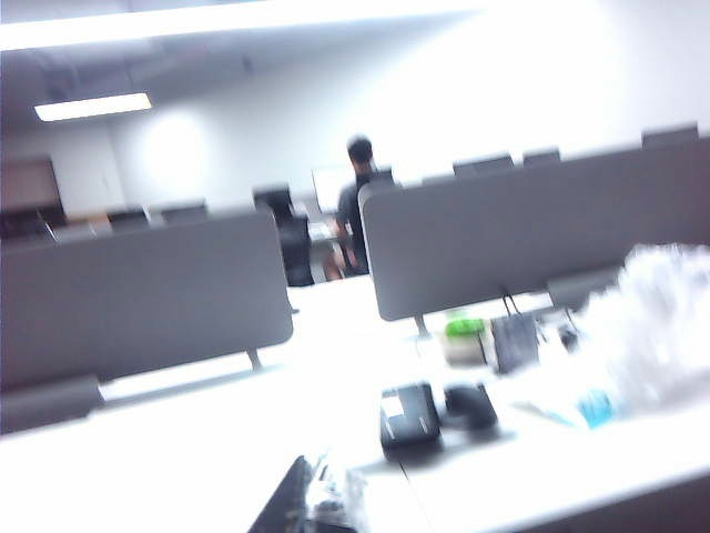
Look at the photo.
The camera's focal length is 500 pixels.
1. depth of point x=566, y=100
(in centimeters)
401.6 cm
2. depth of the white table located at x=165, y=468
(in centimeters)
78.0 cm
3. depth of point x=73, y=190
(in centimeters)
616.5 cm
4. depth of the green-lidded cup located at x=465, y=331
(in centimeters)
103.5 cm
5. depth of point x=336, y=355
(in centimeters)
120.9 cm
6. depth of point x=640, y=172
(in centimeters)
138.3 cm
